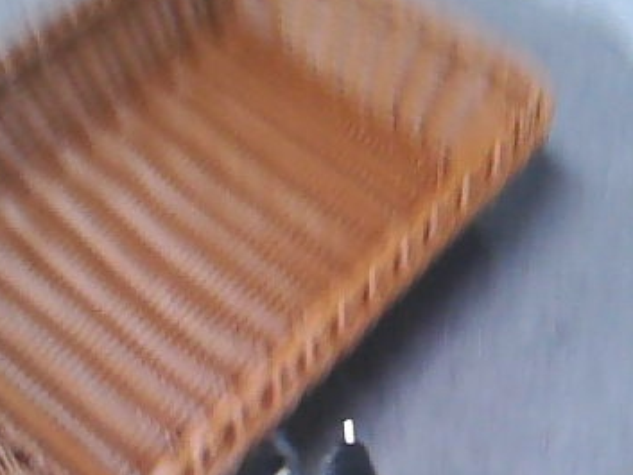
<question>Which sits in front relative to the camera, the surface at x=271, y=334 or the surface at x=289, y=81?</question>
<answer>the surface at x=271, y=334</answer>
<question>What depth would a depth sensor at the camera report for the surface at x=560, y=348?</question>
<answer>roughly 0.446 metres</answer>
<question>what is distance of the surface at x=416, y=355 to the camera</question>
<answer>roughly 0.441 metres</answer>
<question>Which is the more faraway one, the surface at x=327, y=34 or the surface at x=321, y=289?</question>
<answer>the surface at x=327, y=34</answer>
<question>Q: distance between the surface at x=560, y=348 and the surface at x=327, y=34?</question>
<answer>roughly 0.222 metres</answer>
